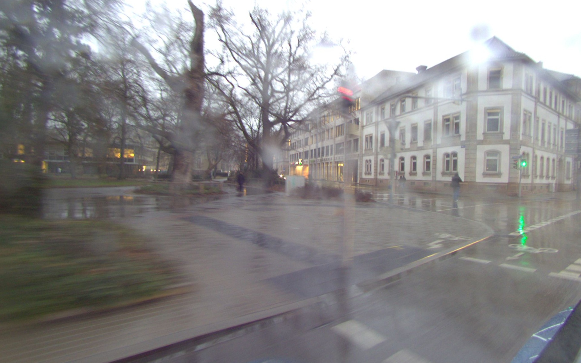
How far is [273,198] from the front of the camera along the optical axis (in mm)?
18242

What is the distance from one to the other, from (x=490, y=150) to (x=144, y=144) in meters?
44.1

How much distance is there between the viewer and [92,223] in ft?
20.6

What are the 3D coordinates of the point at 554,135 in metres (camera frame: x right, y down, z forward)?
(29.86, -4.99, 36.41)

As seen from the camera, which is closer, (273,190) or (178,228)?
(178,228)

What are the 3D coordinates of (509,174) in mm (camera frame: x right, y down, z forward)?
(19893, -577, 29239)

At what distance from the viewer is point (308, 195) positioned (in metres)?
19.8

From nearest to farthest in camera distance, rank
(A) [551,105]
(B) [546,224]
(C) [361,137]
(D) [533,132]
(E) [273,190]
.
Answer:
1. (B) [546,224]
2. (E) [273,190]
3. (D) [533,132]
4. (A) [551,105]
5. (C) [361,137]

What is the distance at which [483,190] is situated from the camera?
2991cm

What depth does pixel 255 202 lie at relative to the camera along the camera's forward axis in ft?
50.4

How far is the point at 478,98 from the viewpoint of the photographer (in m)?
29.9

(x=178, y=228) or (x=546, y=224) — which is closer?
(x=178, y=228)

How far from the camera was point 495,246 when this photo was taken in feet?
96.6

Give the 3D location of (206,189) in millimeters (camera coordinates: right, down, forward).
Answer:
(-5916, 524, 22526)

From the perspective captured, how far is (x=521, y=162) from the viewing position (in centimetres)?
2697

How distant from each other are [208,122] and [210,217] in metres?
10.4

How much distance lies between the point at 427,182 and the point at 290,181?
73.9 feet

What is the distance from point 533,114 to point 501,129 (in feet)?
15.4

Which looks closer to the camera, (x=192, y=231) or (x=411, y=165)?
(x=192, y=231)

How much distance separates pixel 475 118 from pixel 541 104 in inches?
355

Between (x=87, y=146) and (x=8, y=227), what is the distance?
57.2 m

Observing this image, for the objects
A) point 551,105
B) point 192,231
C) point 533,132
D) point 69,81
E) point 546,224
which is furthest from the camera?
point 551,105

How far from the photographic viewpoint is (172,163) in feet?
75.2
